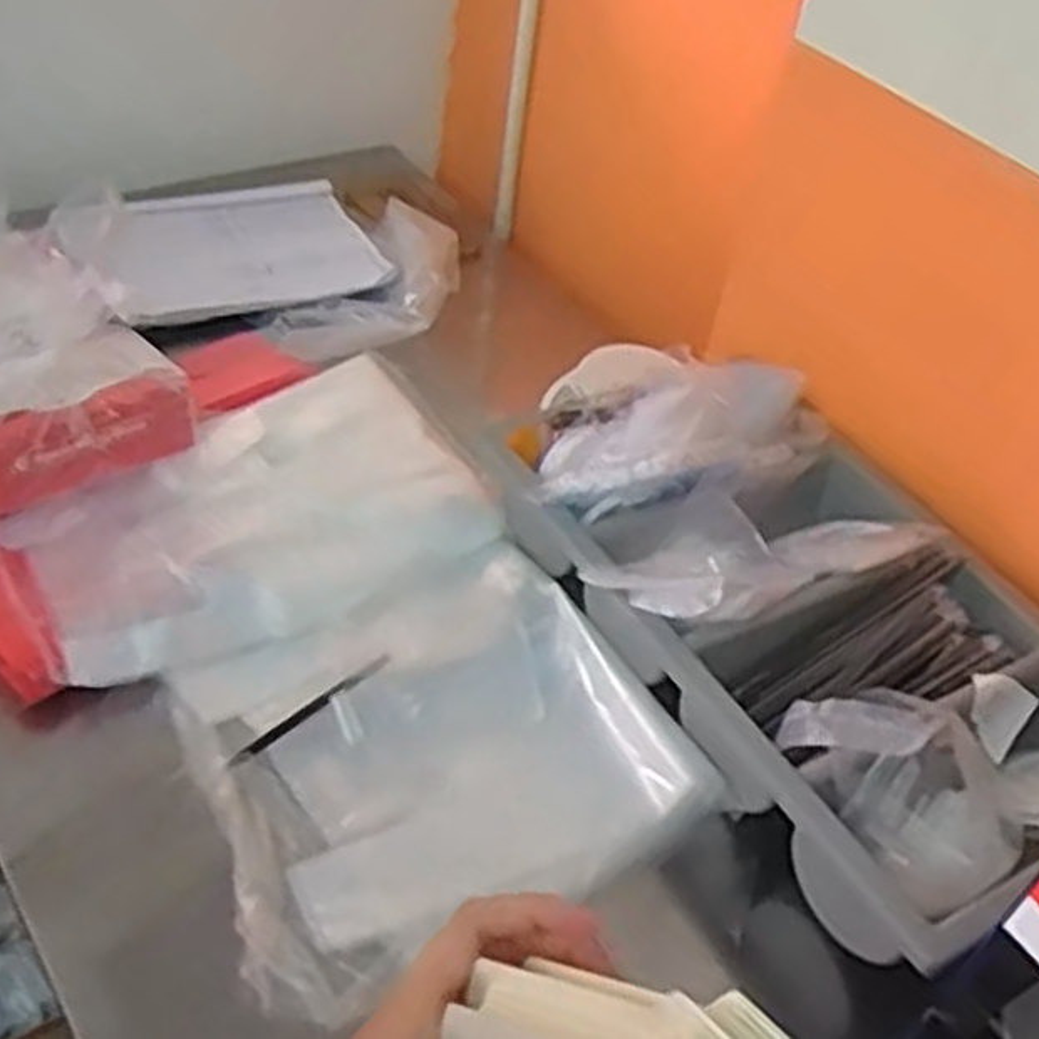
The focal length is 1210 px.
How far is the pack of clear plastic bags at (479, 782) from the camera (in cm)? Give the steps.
Opposite edges: (298, 920), (633, 673)
Physical size: about 27.7 cm
Apparent size = sqrt((633 - 298)^2 + (920 - 673)^2) = 416 px
Depth = focal length * physical size / apparent size = 1210 * 27.7 / 416 = 80.6 cm
